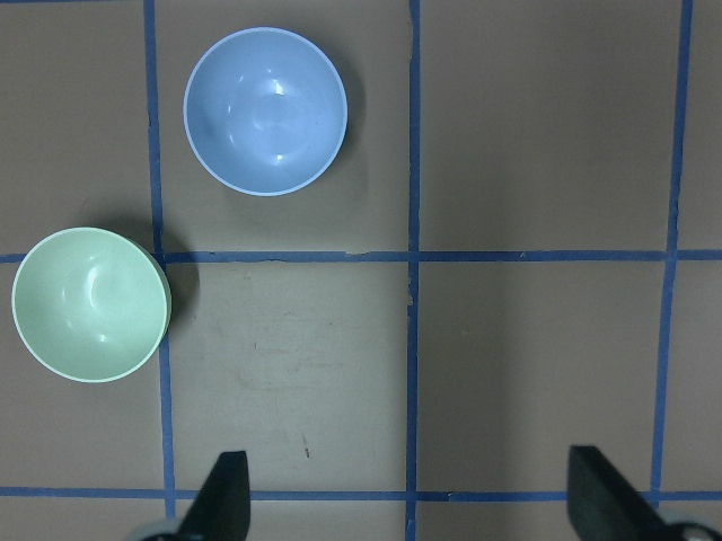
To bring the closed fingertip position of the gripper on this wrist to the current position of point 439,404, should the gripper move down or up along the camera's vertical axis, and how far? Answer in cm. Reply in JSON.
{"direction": "down", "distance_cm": 7.1}

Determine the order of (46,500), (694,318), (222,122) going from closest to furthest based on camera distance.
(222,122)
(694,318)
(46,500)

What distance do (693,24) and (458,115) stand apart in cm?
22.2

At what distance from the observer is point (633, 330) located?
0.497m

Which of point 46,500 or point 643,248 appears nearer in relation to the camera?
point 643,248

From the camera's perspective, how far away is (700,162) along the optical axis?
478 millimetres

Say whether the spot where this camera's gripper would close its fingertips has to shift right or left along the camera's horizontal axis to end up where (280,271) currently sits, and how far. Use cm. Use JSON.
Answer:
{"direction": "left", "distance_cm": 9.2}

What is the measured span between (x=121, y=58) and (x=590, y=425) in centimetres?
56.4

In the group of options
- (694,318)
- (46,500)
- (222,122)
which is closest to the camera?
(222,122)

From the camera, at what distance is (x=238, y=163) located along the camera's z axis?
464 millimetres

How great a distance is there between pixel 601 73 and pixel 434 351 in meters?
0.296

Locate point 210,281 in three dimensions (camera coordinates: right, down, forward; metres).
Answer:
(-0.148, 0.008, 0.502)

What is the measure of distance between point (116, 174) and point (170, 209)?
0.197 feet

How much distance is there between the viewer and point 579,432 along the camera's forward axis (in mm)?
509

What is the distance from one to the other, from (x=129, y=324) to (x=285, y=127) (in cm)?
23.9

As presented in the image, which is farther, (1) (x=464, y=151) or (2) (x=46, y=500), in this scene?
(2) (x=46, y=500)

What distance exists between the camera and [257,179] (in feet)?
1.503

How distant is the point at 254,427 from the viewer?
51.7cm

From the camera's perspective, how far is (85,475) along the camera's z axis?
1.727ft

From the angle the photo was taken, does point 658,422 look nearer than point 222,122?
No

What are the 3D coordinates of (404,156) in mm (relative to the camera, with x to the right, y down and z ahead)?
(37, -108, 484)

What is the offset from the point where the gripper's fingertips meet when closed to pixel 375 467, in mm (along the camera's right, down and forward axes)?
(-2, 135, 358)

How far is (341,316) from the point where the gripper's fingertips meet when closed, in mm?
344

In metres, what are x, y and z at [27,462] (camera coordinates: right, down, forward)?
(-0.340, 0.193, 0.527)

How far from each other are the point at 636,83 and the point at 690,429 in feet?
1.096

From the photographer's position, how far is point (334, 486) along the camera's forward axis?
52.1cm

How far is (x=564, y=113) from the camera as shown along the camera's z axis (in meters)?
0.476
